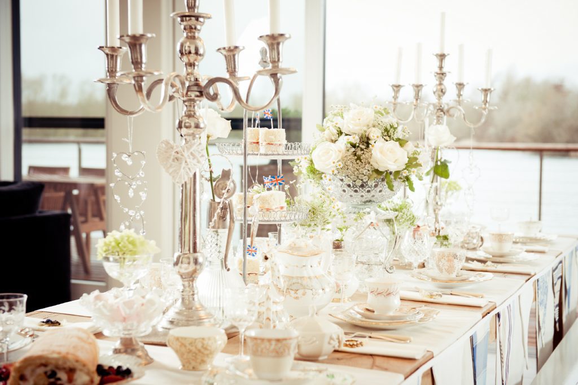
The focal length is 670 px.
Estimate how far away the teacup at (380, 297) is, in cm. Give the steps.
Endpoints: (382, 276), (382, 314)
Real size ≈ 9.4 cm
Size in the image = 314 - 276 = 38 px
Depth = focal length × real size / size in the image = 670 × 9.4 / 38 = 165.7 cm
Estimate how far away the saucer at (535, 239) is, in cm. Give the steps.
Endpoints: (514, 239), (556, 237)
Real size ≈ 19.6 cm
Size in the image = √((556 - 514)² + (239 - 237)²) = 42 px
Depth = focal length × real size / size in the image = 670 × 19.6 / 42 = 312.7 cm
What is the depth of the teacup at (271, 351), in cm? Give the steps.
Endpoints: (245, 338), (298, 338)
Real size ≈ 9.3 cm
Size in the image = 298 - 245 = 53 px
Depth = focal length × real size / size in the image = 670 × 9.3 / 53 = 117.6 cm
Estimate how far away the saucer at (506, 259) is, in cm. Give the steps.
Endpoints: (466, 256), (538, 258)
Real size ≈ 28.0 cm
Size in the image = √((538 - 466)² + (258 - 256)²) = 72 px
Depth = focal length × real size / size in the image = 670 × 28.0 / 72 = 260.6 cm
